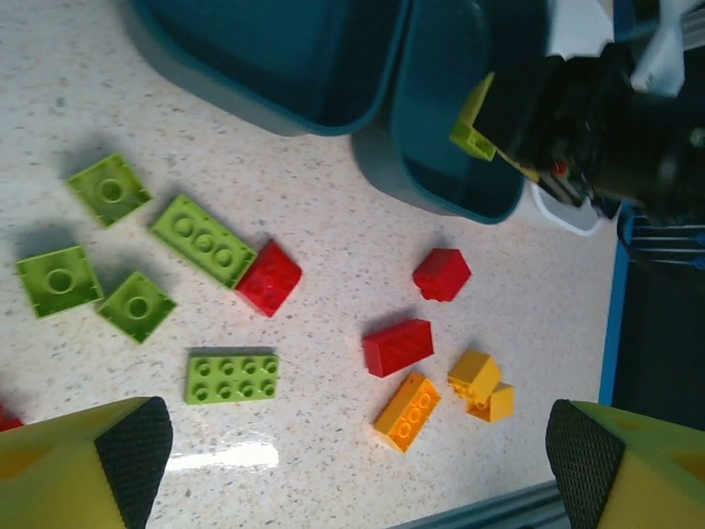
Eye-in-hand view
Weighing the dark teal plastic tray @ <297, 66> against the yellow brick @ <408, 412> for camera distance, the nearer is the dark teal plastic tray.
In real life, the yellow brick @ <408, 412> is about 6.6 centimetres long.
